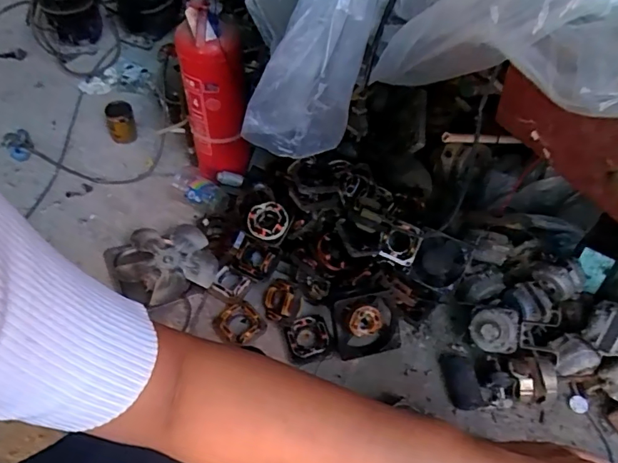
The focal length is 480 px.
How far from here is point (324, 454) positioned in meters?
0.305

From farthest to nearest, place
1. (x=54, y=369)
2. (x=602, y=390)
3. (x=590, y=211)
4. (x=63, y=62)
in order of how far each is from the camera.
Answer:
(x=63, y=62), (x=590, y=211), (x=602, y=390), (x=54, y=369)

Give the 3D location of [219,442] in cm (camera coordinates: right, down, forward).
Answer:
(-5.9, 13.8, 31.8)

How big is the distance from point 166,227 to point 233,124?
276 millimetres

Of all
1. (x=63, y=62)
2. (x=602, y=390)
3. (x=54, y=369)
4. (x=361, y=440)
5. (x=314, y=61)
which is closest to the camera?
(x=54, y=369)

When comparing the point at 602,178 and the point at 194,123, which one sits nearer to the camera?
the point at 602,178

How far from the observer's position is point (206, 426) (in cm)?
31.8

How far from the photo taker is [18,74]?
1.348 metres

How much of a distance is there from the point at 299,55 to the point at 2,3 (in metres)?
1.463

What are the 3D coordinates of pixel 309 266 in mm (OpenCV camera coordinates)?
(1, 67, 935)

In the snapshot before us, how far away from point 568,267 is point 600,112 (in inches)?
23.92

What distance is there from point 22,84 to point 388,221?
3.519 ft

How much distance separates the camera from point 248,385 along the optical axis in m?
0.323

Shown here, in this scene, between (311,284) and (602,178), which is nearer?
(602,178)

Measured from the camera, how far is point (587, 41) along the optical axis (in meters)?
0.369

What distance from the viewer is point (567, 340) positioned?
86.3 cm

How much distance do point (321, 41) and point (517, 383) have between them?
2.159ft

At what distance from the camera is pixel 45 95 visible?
130.2 centimetres

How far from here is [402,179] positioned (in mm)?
1122

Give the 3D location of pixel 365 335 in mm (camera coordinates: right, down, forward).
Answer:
(108, 198, 925)

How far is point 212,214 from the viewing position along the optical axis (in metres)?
1.076

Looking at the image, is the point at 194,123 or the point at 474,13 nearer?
the point at 474,13

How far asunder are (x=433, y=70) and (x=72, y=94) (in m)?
1.118
